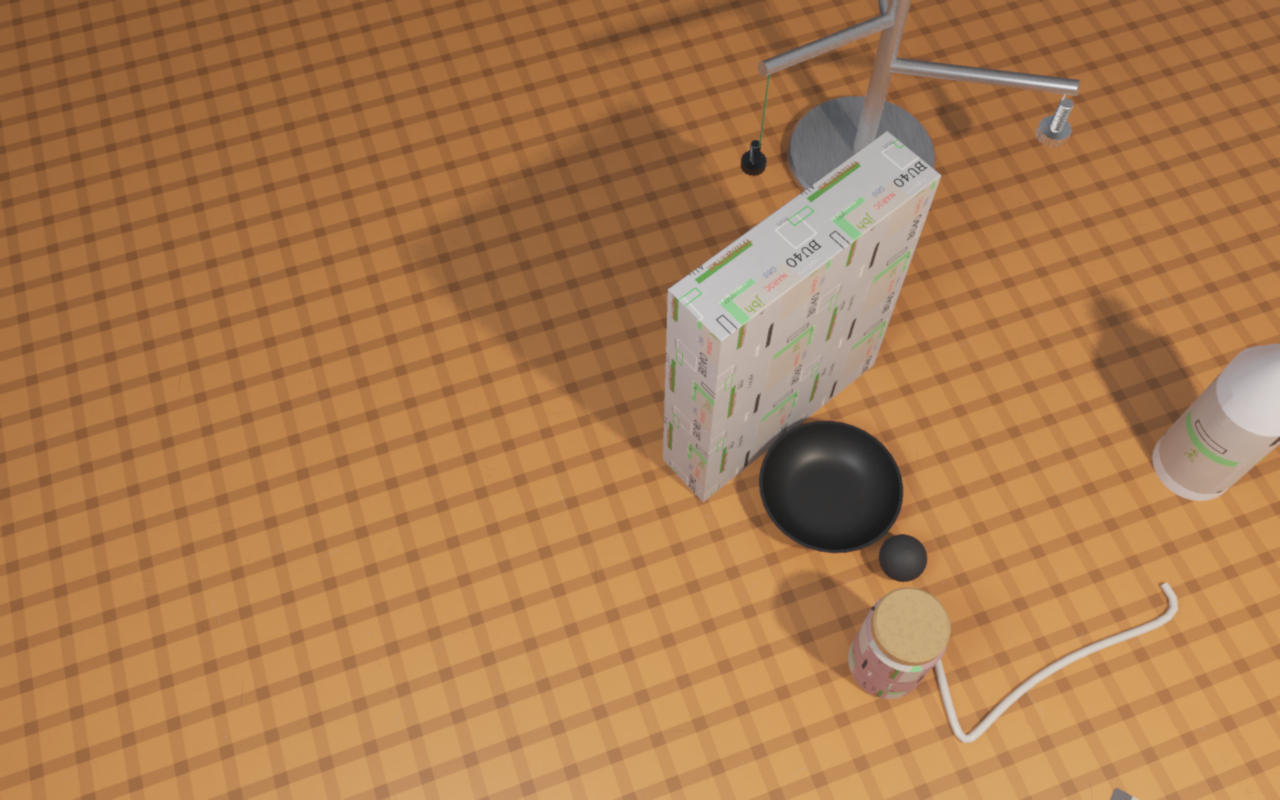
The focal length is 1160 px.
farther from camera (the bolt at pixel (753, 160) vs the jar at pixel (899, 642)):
The bolt.
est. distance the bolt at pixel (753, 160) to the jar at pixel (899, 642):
462 mm.
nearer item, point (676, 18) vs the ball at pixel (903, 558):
The ball at pixel (903, 558).
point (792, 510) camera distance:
1001 mm.
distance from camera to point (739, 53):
1251 mm.
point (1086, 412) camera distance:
1048 mm.
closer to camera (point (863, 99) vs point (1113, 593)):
Point (1113, 593).
